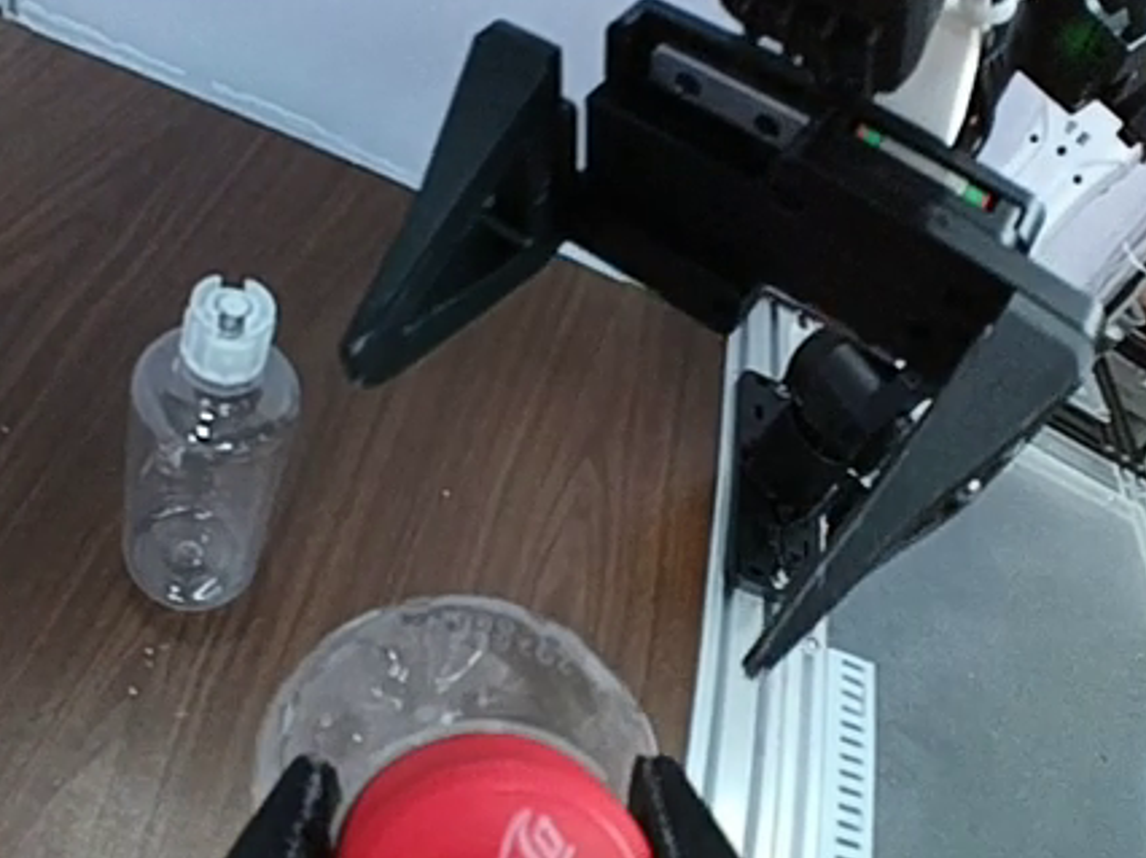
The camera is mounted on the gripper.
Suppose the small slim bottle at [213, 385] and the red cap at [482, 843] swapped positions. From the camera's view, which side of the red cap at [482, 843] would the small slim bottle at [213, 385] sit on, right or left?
Right.
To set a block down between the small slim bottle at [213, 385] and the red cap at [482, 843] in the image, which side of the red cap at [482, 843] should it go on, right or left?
Left.
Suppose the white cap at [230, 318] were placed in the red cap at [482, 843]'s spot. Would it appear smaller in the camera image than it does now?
No.
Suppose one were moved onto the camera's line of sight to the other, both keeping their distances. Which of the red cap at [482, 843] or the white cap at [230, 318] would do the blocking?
The red cap.
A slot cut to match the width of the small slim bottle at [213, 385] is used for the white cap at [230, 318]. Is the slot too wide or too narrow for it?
Too wide.
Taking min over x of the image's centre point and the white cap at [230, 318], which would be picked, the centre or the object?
The object.
